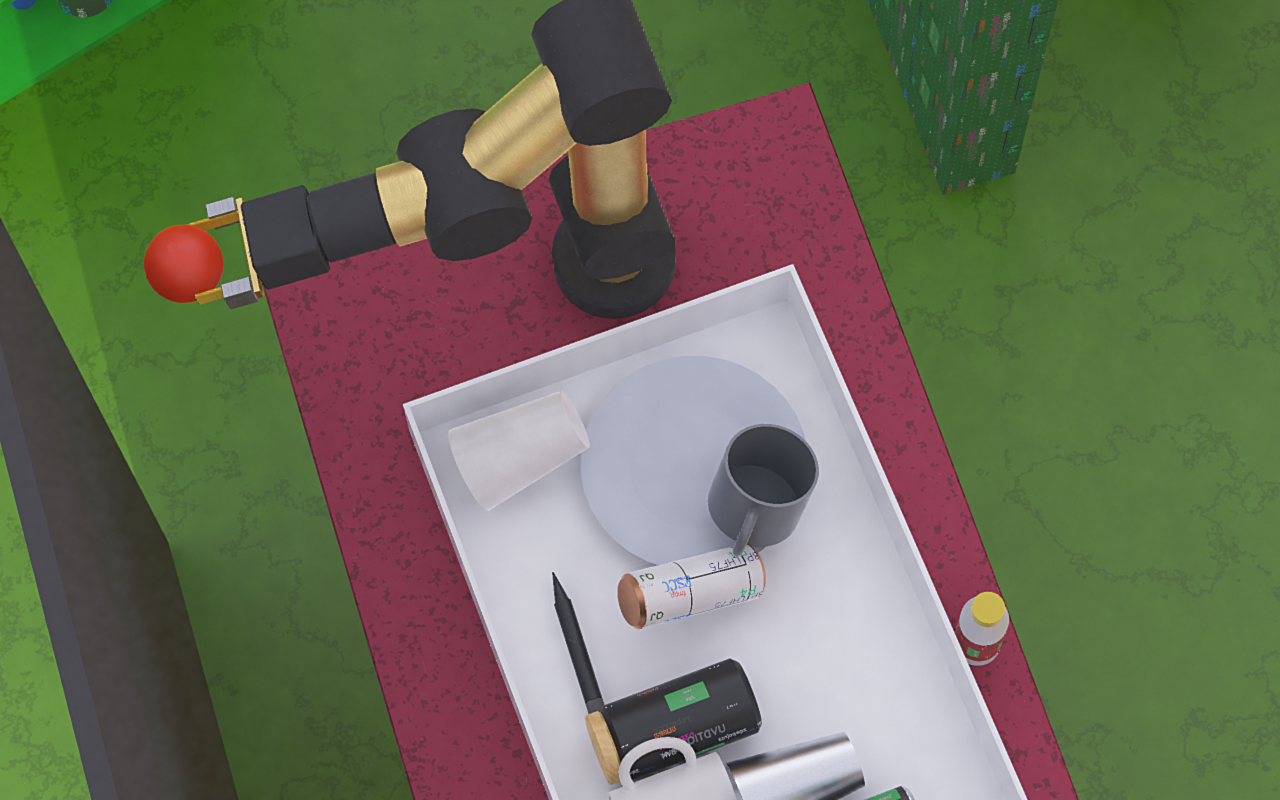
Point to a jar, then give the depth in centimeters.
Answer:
(679,713), 272.8 centimeters

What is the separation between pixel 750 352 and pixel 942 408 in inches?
34.44

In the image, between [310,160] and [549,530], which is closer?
[549,530]

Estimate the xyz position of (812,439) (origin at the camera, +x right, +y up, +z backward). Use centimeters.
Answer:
(16.7, -3.8, -290.0)

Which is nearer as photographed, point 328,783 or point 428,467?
point 428,467

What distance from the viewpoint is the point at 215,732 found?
3546 mm

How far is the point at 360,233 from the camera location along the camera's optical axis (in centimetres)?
260.8

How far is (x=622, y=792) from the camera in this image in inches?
107.11

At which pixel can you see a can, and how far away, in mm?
(690, 586), 2759 mm

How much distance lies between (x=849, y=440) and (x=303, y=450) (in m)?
1.06

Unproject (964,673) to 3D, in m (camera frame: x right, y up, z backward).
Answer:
(0.299, -0.252, -2.748)

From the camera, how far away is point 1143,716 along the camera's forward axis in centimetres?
361.8

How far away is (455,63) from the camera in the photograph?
394.2 centimetres

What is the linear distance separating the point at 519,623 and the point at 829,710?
1.000 feet

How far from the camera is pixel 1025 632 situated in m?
3.66

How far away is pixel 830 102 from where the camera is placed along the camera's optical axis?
3.92 metres

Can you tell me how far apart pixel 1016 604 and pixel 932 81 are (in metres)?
0.66

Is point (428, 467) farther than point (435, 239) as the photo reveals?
Yes

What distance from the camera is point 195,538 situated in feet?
12.18
